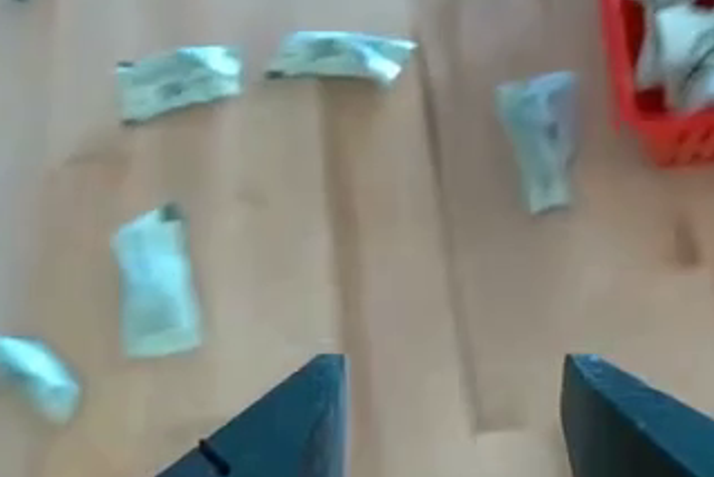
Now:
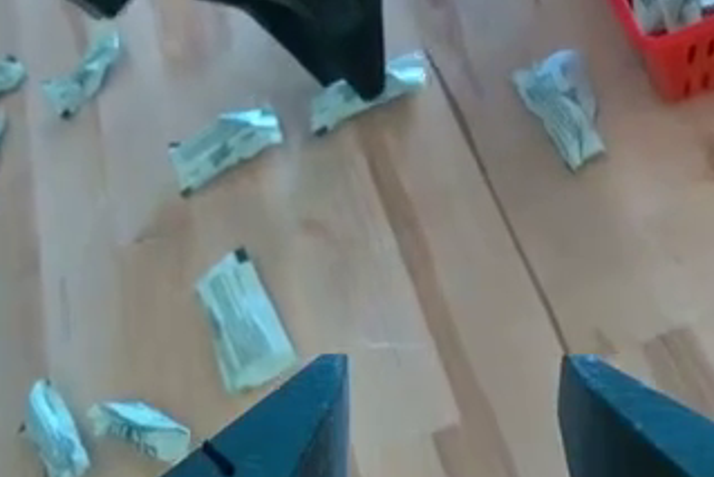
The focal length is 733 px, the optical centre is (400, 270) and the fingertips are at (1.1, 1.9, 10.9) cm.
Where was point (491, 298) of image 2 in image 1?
[412, 332]
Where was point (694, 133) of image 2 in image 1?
[667, 208]
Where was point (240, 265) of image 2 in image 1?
[167, 222]
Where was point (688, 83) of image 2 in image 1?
[674, 157]
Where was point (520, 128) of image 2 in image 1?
[489, 152]
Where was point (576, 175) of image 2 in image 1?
[534, 221]
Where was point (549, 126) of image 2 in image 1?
[520, 158]
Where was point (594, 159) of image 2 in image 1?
[555, 209]
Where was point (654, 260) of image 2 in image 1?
[588, 339]
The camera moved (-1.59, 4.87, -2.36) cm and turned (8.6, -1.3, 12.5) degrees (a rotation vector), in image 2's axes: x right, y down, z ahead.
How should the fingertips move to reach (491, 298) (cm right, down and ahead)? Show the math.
Same point in image 1: (412, 332)
Lens distortion: small
Corrected for the turn = (412, 332) rotated by (-8.6, 1.3, -12.5) degrees = (455, 438)
Parallax in y = 438 - 298 = 140 px
Pixels from centre = 438 - 270 = 168 px
Depth = (focal length * move down - pixels from centre * move ahead) / parallax = (733 * 4.87 - 168 * (-2.36)) / 140 = (3569.71 - (-396.48)) / 140 = 3966.19 / 140 = 28.3 cm
Right of the camera = (x - centre x) * depth / focal length = (491 - 400) * 28.3 / 733 = 3.5 cm
Down from the camera = (y - centre y) * depth / focal length = (298 - 270) * 28.3 / 733 = 1.1 cm
Offset = (right, down, depth) - fingertips = (3.5, 1.1, 28.3) - (1.1, 1.9, 10.9) = (2.4, -0.8, 17.4) cm
If I closed now, would that point be between the fingertips? no
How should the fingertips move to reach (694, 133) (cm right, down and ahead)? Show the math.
Same point in image 1: (667, 208)
Lens distortion: small
Corrected for the turn = (667, 208) rotated by (-8.6, 1.3, -12.5) degrees = (676, 259)
Parallax in y = 259 - 133 = 126 px
Pixels from centre = 259 - 270 = -11 px
Depth = (focal length * move down - pixels from centre * move ahead) / parallax = (733 * 4.87 - (-11) * (-2.36)) / 126 = (3569.71 - 25.96) / 126 = 3543.75 / 126 = 28.1 cm
Right of the camera = (x - centre x) * depth / focal length = (694 - 400) * 28.1 / 733 = 11.3 cm
Down from the camera = (y - centre y) * depth / focal length = (133 - 270) * 28.1 / 733 = -5.3 cm
Offset = (right, down, depth) - fingertips = (11.3, -5.3, 28.1) - (1.1, 1.9, 10.9) = (10.2, -7.2, 17.2) cm
If I closed now, would that point be between the fingertips? no
